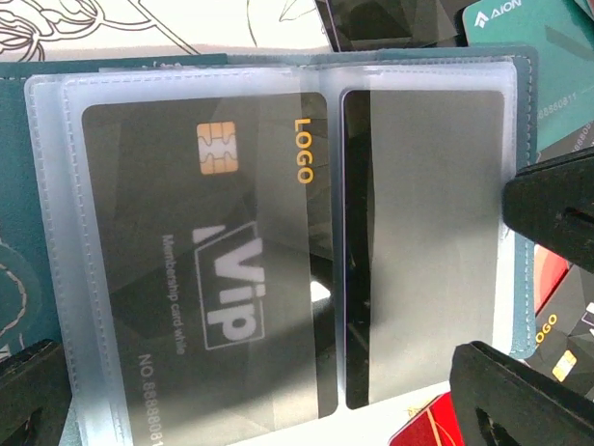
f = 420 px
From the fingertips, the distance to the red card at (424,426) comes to 3.4 inches.
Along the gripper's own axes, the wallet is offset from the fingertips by 1.6 inches left, 0.9 inches up and 0.1 inches forward.
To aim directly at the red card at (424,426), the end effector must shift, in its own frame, down.
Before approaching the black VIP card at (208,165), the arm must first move 0.5 inches left and 1.7 inches up.
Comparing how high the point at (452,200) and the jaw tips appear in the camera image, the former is higher.
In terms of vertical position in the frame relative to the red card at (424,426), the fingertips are further up.
